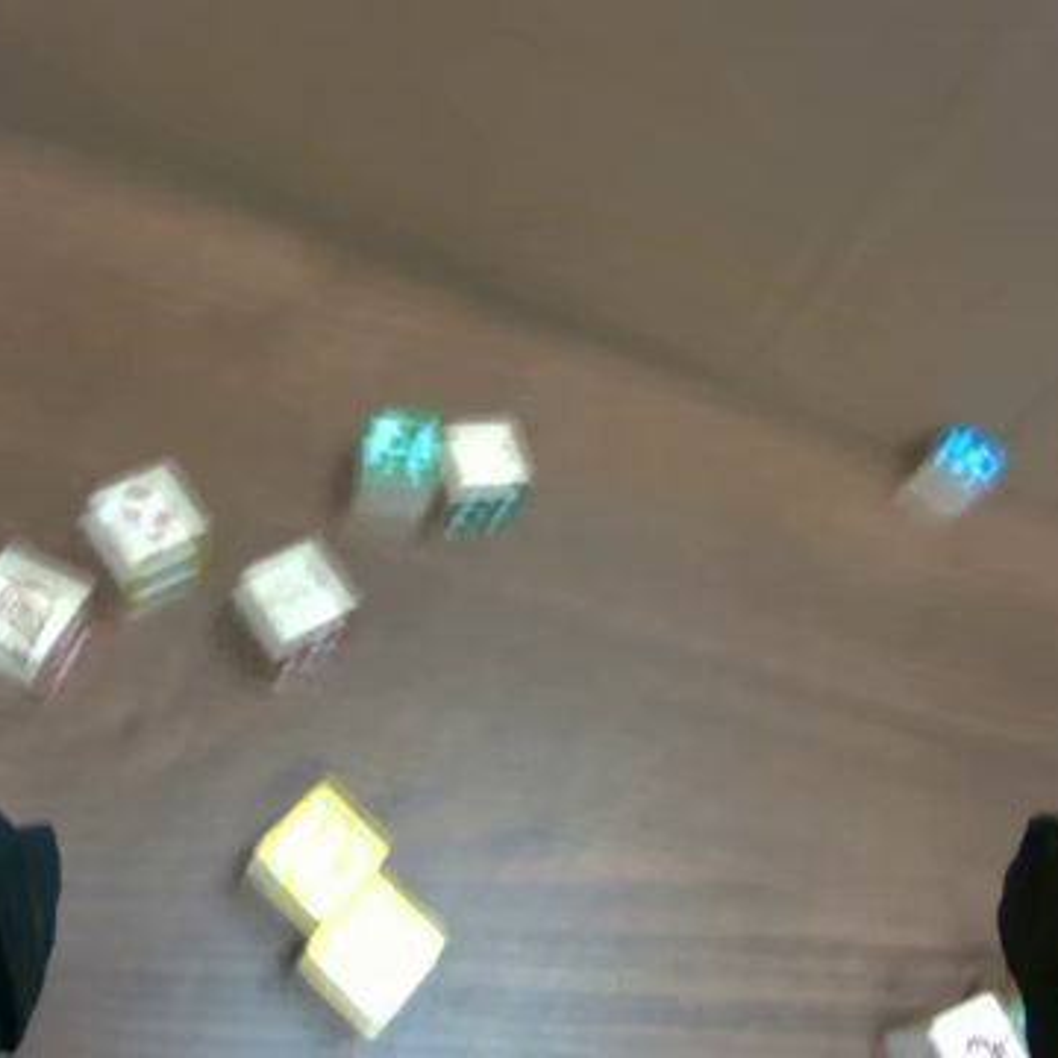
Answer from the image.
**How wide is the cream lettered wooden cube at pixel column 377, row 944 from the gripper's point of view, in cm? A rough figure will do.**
3 cm.

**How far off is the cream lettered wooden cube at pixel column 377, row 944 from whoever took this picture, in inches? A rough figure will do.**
11 in.

